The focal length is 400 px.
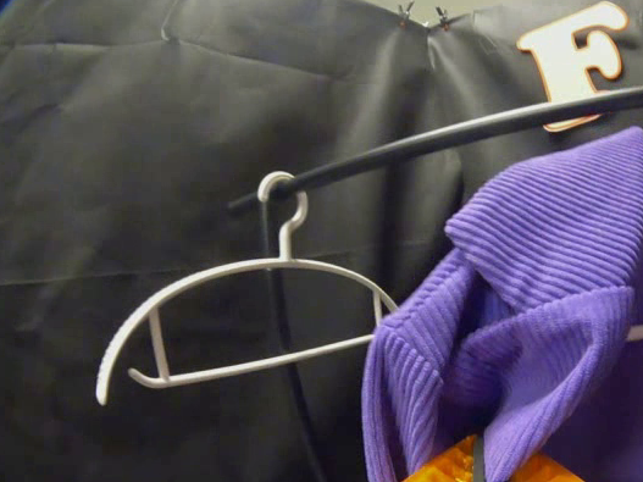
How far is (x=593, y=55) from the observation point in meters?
0.629

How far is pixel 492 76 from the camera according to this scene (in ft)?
2.923

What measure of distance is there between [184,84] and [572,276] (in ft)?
2.037

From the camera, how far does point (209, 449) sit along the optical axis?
0.456 metres

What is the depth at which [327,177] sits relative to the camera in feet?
1.146

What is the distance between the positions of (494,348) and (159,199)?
48.7 centimetres

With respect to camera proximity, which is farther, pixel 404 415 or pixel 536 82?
pixel 536 82

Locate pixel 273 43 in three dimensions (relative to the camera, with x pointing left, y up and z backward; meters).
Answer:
(0.137, 0.430, -0.693)

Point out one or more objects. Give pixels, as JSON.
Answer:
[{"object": "cardigan", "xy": [566, 299]}]

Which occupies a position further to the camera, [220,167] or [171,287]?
[220,167]

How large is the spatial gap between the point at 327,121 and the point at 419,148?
488mm

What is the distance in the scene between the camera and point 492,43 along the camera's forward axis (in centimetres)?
90.8

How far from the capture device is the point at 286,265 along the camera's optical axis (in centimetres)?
37.7

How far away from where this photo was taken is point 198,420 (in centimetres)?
46.5

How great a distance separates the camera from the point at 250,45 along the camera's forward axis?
65.6cm

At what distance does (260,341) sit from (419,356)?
0.453 m

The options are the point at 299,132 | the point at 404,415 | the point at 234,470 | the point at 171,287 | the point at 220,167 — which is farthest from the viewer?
the point at 299,132

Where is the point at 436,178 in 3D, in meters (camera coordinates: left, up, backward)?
(-0.258, 0.165, -0.863)
